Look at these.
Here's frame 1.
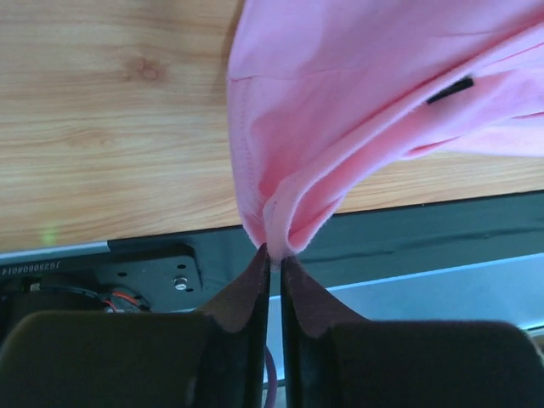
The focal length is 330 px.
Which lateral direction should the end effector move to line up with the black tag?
right

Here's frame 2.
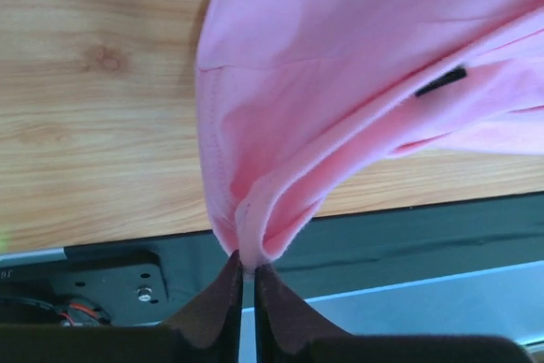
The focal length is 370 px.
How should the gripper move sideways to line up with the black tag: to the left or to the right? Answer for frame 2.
right

